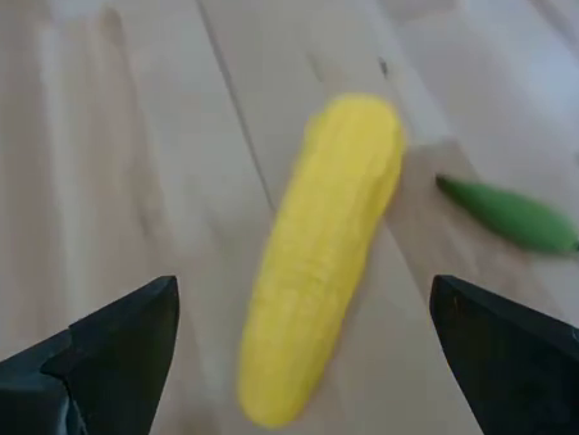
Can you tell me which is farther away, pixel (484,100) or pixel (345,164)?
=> pixel (484,100)
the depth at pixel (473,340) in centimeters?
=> 8.9
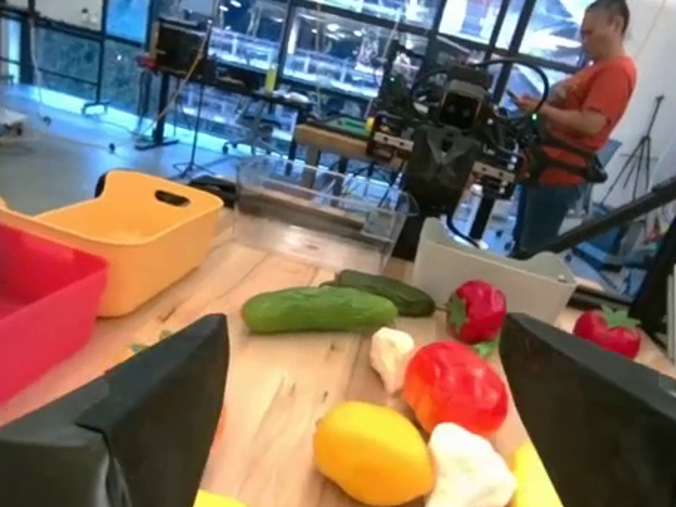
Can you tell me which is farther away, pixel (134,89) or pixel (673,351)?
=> pixel (134,89)
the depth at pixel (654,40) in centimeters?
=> 371.2
